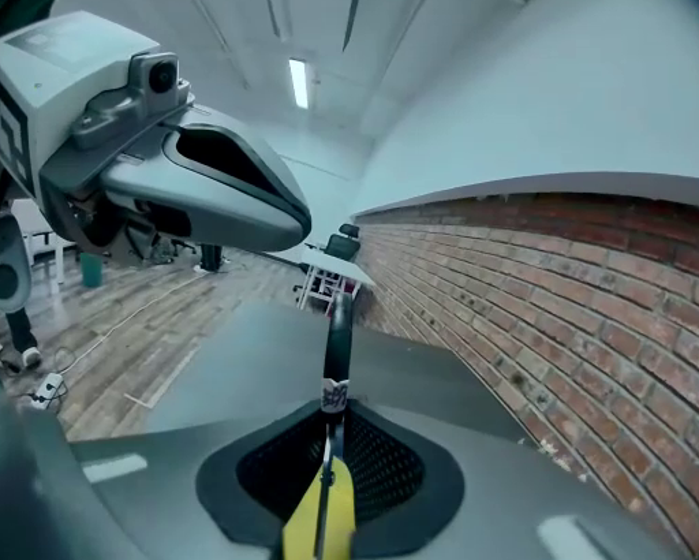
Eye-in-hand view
Camera-to-surface at column 467, row 298 range, in centimeters?
=> 81.7 cm
Please verify whether the lens is less than 70 cm from the surface at column 421, row 292.
=> no
Please tell me the depth of the surface at column 516, row 403 as seen from the camera. (in centimeters)
=> 45.0 cm
Distance from camera to the surface at column 198, row 268 minus distance to the surface at column 172, row 388: what is it, in centimeters?
=> 226.8 cm
If I drew a straight line from the surface at column 382, row 223 to the surface at column 172, row 388, how long would it be, in centimeters?
=> 237.3 cm
Could you estimate how far the surface at column 382, row 223 is from the camera, in centimeters?
=> 235.1 cm
